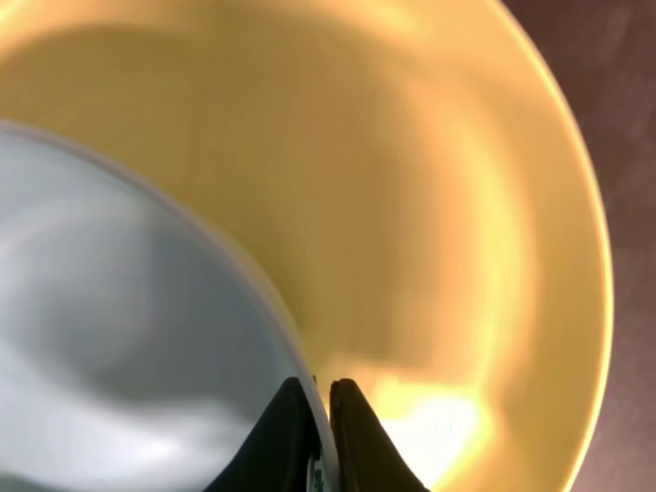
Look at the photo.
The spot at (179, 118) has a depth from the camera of 4 in.
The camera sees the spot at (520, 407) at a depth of 4 in.
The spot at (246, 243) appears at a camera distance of 5 in.
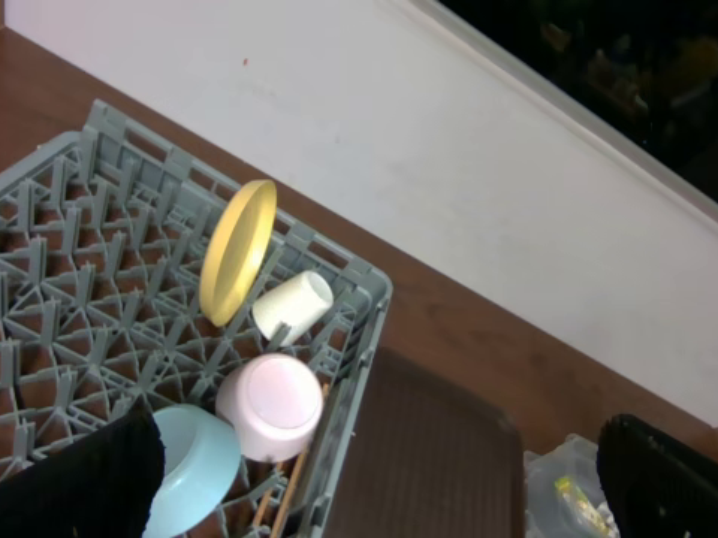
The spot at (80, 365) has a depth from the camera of 21 in.
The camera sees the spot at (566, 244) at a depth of 33 in.
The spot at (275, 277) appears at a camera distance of 28 in.
